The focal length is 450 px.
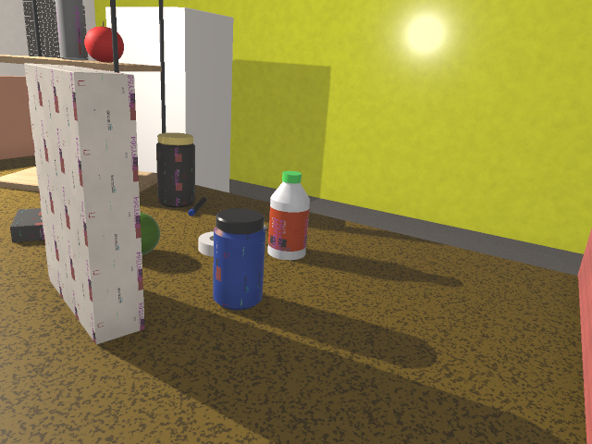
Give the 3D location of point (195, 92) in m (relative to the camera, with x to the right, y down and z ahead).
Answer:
(-0.509, -0.655, 2.302)

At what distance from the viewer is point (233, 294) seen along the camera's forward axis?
55.4cm

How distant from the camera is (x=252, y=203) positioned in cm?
101.1

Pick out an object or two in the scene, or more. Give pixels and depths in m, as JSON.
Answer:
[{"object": "bottle", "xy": [289, 218], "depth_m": 0.703}, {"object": "box", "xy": [27, 226], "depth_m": 0.716}, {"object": "jar", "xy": [176, 169], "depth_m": 0.909}]

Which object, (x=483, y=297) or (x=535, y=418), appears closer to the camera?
(x=535, y=418)

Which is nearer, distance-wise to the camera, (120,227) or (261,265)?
(120,227)

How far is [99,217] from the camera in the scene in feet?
1.452

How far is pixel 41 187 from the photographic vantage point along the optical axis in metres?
0.554

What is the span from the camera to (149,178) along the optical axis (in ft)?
3.598

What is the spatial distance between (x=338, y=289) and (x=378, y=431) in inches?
10.43

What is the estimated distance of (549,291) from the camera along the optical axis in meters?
0.683

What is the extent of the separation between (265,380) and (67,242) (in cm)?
26.7

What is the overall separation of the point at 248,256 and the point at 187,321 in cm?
10.5

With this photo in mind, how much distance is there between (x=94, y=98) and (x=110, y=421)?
281 millimetres

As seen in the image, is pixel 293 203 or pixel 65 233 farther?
pixel 293 203

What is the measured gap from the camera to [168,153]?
898 mm

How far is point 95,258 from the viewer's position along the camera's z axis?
0.452m

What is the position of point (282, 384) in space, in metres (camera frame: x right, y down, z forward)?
(-0.013, 0.158, 0.442)
